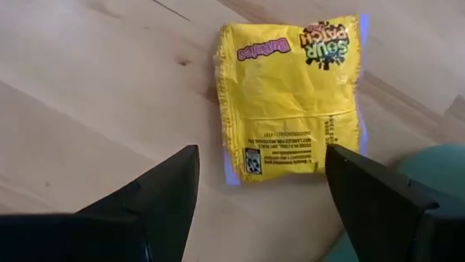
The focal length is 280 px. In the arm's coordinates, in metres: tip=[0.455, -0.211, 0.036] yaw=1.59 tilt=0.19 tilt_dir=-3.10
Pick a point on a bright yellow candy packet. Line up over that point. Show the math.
Bright yellow candy packet: at (290, 109)
Where the gripper would land: (263, 141)
Offset right in the picture: about 0.012 m
Offset up in the picture: about 0.015 m
Picture right, in the arm's axes = (cos(yaw), sin(yaw)) = (cos(1.59), sin(1.59)) = (-0.019, 1.000)
Picture up, in the arm's axes = (-sin(yaw), cos(yaw)) = (-1.000, -0.019)
Move = offset right * picture right + offset up * picture up = 0.012 * (-0.019, 1.000) + 0.015 * (-1.000, -0.019) = (-0.015, 0.012) m
Goal = tip + move = (0.455, -0.211) + (-0.015, 0.012) = (0.440, -0.199) m
Length of the move = sqrt((-0.015)^2 + 0.012^2) = 0.019 m
Lined up already (within 0.02 m)? 0.019 < 0.02, so yes
